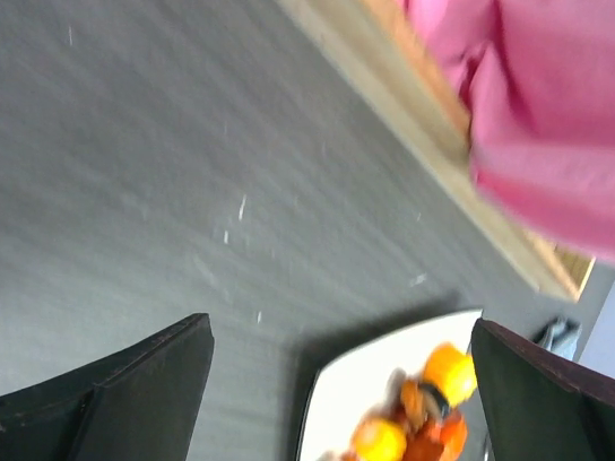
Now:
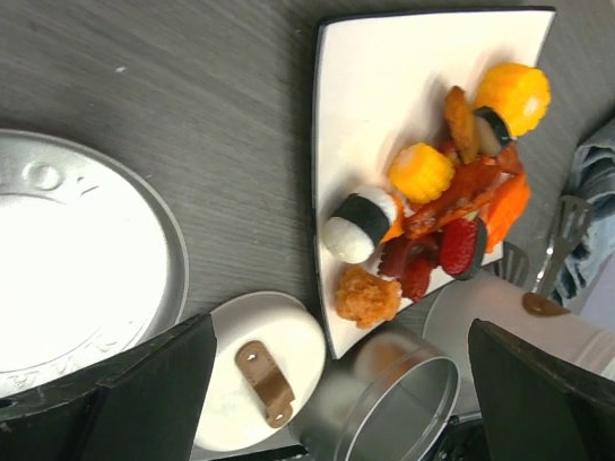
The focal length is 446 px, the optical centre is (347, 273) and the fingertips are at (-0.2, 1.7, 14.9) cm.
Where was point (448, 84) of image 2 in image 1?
[405, 373]
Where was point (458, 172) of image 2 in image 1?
[409, 446]
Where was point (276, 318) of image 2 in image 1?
out of view
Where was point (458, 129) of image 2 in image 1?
[410, 409]
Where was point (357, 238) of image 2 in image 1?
out of view
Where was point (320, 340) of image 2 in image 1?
out of view
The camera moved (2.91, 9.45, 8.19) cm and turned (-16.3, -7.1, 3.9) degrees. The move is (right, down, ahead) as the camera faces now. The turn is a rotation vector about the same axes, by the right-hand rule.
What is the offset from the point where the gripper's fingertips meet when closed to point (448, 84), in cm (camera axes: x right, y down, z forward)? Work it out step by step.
Same point in image 1: (405, 373)
Lens distortion: small
Without the rotation = (405, 373) rotated by (16.3, 7.1, -3.9) degrees = (463, 239)
Shift in y = 239 - 84 = 155 px
Pixels from centre = 239 - 273 = -34 px
Depth = (focal length * move down - pixels from centre * move ahead) / shift = (446 * 9.45 - (-34) * 8.19) / 155 = (4214.7 - (-278.46)) / 155 = 4493.16 / 155 = 29.0 cm
Right of the camera = (x - centre x) * depth / focal length = (448 - 347) * 29.0 / 446 = 6.6 cm
Down from the camera = (y - centre y) * depth / focal length = (84 - 273) * 29.0 / 446 = -12.3 cm
Offset = (right, down, depth) - fingertips = (6.6, -12.3, 29.0) - (-0.2, 1.7, 14.9) = (6.8, -14.0, 14.1) cm
Between the fingers? no
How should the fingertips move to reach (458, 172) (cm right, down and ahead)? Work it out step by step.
Same point in image 1: (409, 446)
Lens distortion: small
Without the rotation = (409, 446) rotated by (16.3, 7.1, -3.9) degrees = (468, 308)
Shift in y = 308 - 172 = 136 px
Pixels from centre = 308 - 273 = 35 px
Depth = (focal length * move down - pixels from centre * move ahead) / shift = (446 * 9.45 - 35 * 8.19) / 136 = (4214.7 - 286.65) / 136 = 3928.05 / 136 = 28.9 cm
Right of the camera = (x - centre x) * depth / focal length = (458 - 347) * 28.9 / 446 = 7.2 cm
Down from the camera = (y - centre y) * depth / focal length = (172 - 273) * 28.9 / 446 = -6.5 cm
Offset = (right, down, depth) - fingertips = (7.2, -6.5, 28.9) - (-0.2, 1.7, 14.9) = (7.4, -8.2, 14.0) cm
Between the fingers? no
